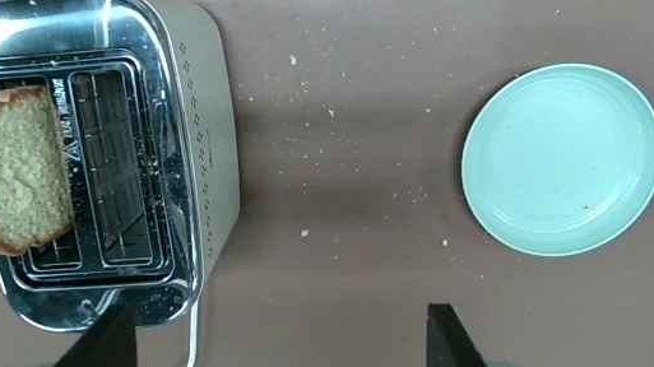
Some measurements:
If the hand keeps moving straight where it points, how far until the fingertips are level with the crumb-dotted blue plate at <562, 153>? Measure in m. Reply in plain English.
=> For the fingertips to be even with the crumb-dotted blue plate at <562, 153>, the arm must advance 0.342 m.
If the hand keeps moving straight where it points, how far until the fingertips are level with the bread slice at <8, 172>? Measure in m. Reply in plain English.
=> For the fingertips to be even with the bread slice at <8, 172>, the arm must advance 0.148 m.
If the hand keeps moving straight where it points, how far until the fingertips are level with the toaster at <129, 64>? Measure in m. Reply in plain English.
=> For the fingertips to be even with the toaster at <129, 64>, the arm must advance 0.164 m.
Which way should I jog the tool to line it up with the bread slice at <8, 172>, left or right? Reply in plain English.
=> The bread slice at <8, 172> lies to the gripper's left.
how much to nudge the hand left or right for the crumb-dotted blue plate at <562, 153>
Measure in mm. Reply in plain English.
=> The left/right displacement of the crumb-dotted blue plate at <562, 153> relative to the tool tip is 265 mm to the right.
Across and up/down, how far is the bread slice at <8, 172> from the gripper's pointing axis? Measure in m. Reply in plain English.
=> The sideways and vertical offset from the gripper's axis to the bread slice at <8, 172> is 0.183 m to the left and 0.021 m up.
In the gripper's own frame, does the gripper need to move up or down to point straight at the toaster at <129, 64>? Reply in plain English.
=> In the tool frame, pointing straight at the toaster at <129, 64> requires the gripper to move up.
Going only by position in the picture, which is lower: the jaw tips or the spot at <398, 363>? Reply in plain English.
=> In the picture, the spot at <398, 363> appears lower than the jaw tips.
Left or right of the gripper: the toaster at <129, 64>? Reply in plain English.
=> With the gripper as reference, the toaster at <129, 64> sits to the left.
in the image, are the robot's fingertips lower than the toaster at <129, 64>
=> Yes.
